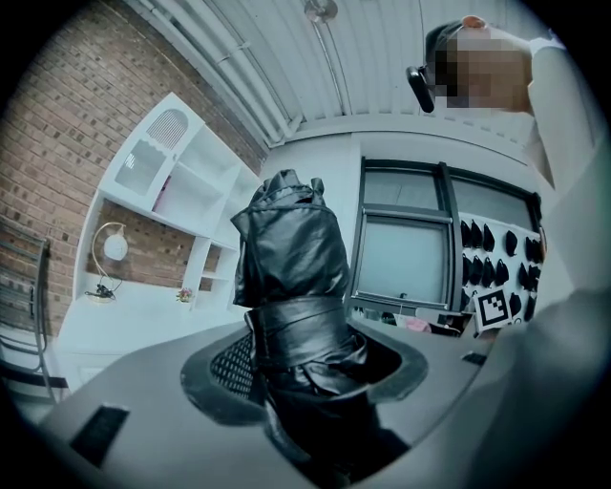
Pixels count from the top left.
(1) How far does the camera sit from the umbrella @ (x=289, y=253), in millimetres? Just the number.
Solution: 92
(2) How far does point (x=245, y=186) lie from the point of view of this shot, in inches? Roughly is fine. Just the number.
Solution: 53
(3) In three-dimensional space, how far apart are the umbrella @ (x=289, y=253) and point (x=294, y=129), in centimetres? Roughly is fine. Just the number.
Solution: 191
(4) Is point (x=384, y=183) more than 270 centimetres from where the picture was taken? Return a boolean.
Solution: False
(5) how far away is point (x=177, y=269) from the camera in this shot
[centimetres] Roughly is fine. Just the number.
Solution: 92
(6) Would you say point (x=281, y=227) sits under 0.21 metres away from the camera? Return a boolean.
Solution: True
